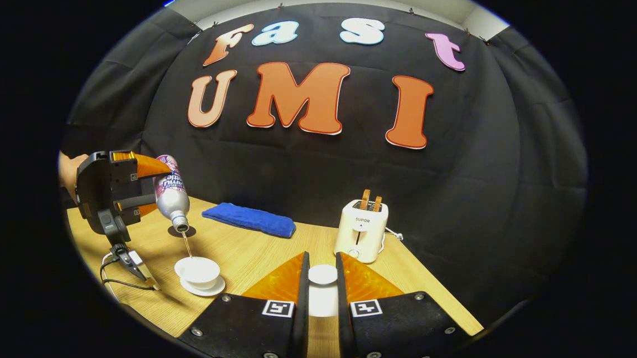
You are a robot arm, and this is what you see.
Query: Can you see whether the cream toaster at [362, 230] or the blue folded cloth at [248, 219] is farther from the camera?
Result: The blue folded cloth.
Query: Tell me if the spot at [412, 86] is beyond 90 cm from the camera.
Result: No.
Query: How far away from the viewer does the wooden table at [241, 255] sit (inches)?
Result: 15.9 in.
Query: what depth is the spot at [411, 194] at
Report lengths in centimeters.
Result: 56.0 cm.
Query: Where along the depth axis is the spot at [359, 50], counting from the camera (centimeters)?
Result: 49.8 cm.
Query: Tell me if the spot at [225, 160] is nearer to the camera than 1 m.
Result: Yes.
